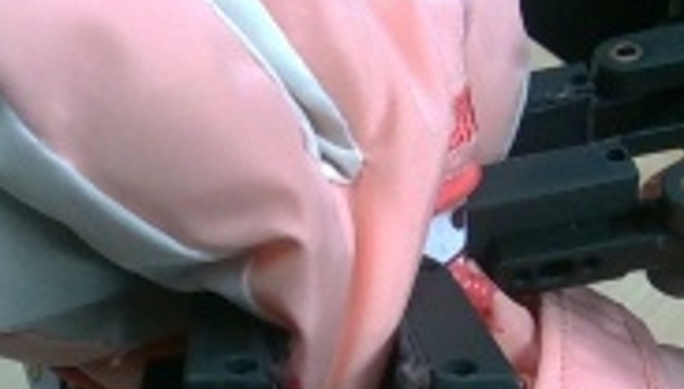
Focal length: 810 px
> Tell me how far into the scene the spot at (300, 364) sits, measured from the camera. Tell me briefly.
It's 3.3 in away.
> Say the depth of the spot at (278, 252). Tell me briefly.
It's about 3.1 in away.
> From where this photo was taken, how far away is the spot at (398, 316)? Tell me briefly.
It's about 3.4 in away.
